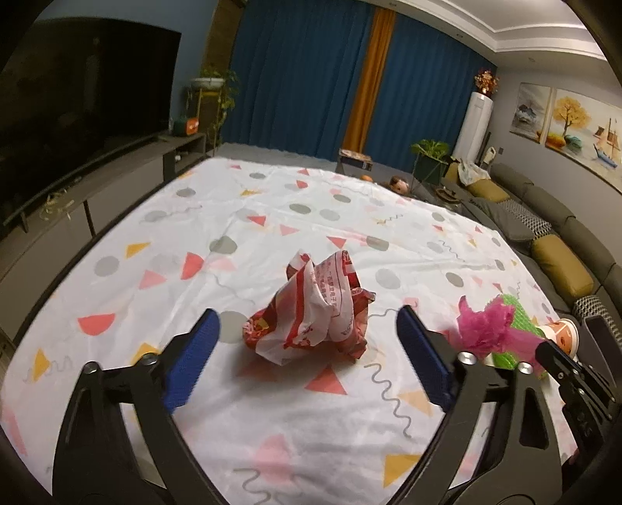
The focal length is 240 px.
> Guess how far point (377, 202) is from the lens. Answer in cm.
approximately 43.3 cm
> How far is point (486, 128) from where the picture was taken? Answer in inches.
approximately 90.7 in
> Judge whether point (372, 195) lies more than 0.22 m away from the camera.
yep
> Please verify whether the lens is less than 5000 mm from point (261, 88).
yep
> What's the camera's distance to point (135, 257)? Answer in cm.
approximately 19.3 cm
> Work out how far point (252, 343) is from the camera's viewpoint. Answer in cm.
approximately 12.2 cm
